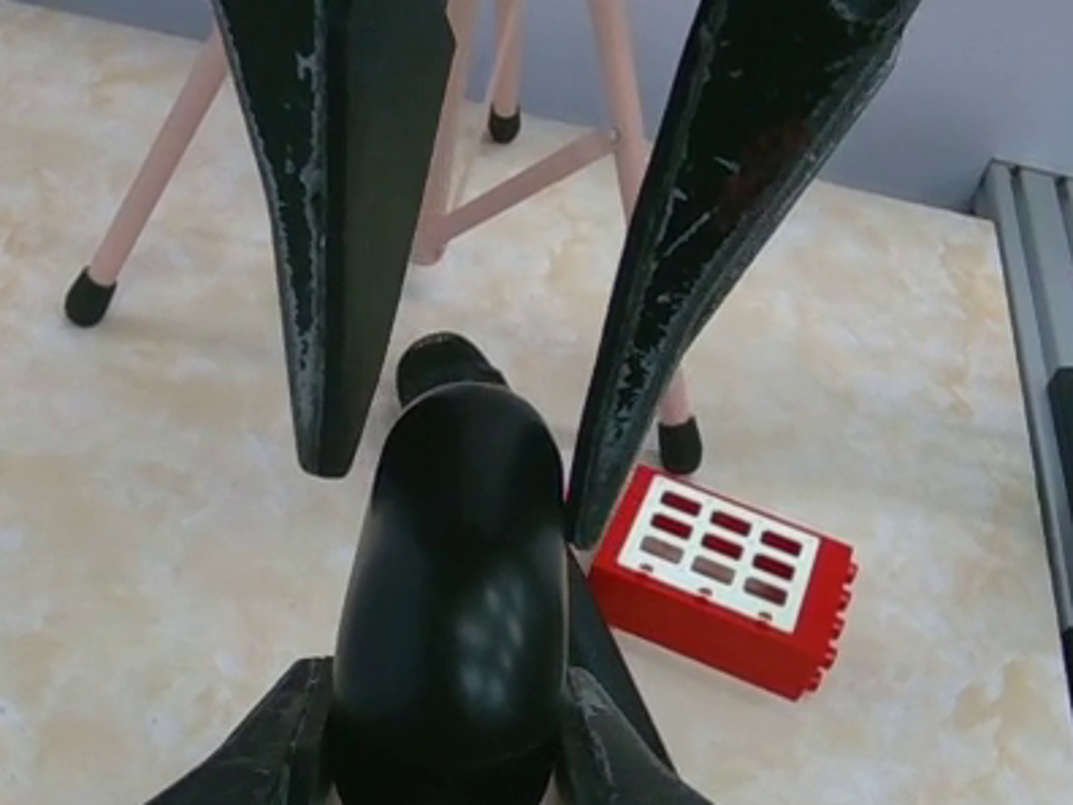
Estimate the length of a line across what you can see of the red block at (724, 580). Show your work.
Physical size ≈ 6.9 cm
Opposite edges: (695, 656), (753, 507)
Apparent size = √((753 − 695)² + (656 − 507)²) = 160 px
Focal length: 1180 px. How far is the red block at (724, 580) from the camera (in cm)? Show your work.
Depth = focal length × physical size ÷ apparent size = 1180 × 6.9 ÷ 160 = 50.9 cm
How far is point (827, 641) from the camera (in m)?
0.455
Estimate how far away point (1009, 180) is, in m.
0.754
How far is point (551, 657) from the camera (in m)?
0.125
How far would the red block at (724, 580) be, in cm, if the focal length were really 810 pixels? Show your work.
Depth = focal length × physical size ÷ apparent size = 810 × 6.9 ÷ 160 = 34.9 cm
